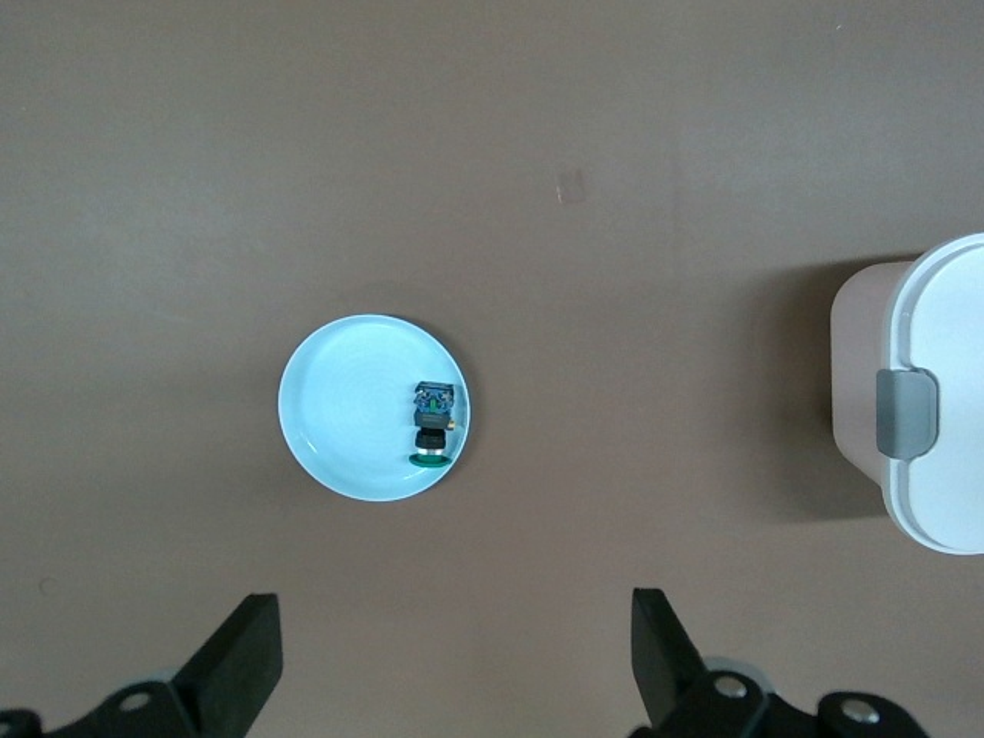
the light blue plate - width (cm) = 18
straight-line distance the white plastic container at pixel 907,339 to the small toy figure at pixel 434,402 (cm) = 38
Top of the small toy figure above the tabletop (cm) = 3
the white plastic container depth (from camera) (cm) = 40
